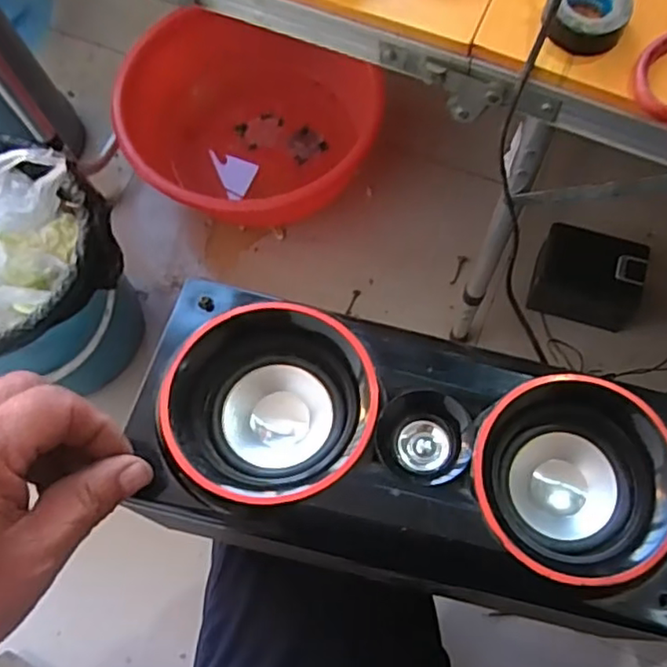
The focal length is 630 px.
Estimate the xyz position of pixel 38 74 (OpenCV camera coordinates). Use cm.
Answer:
(-41.3, -36.3, 99.1)

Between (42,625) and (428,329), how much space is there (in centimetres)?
64.0

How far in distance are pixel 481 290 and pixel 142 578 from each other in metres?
0.576

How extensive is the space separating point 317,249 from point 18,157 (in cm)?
41.1

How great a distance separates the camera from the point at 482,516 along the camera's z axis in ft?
0.876

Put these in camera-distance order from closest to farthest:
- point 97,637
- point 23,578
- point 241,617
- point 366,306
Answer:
point 23,578, point 241,617, point 97,637, point 366,306

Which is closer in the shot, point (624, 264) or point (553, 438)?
point (553, 438)

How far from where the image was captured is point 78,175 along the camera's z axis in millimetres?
773

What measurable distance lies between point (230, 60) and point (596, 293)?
2.189ft

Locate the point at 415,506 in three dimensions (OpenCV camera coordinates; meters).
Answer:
(0.037, 0.078, 0.274)

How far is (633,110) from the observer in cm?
39.3

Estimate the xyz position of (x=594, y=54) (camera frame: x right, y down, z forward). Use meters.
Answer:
(0.169, -0.178, 0.404)

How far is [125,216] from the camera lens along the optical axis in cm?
104.8

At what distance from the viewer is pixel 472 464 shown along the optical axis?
0.918ft

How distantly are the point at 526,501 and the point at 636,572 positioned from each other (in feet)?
0.196

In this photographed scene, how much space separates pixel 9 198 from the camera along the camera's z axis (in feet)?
2.552

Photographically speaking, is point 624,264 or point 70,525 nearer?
point 70,525

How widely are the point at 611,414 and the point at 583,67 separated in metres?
0.237

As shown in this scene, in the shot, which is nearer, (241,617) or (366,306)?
(241,617)

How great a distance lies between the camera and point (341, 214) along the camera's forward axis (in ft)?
3.213

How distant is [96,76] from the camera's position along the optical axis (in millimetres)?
1135

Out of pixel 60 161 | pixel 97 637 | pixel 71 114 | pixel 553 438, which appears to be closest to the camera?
pixel 553 438

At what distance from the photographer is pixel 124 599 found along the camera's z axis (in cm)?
82.7
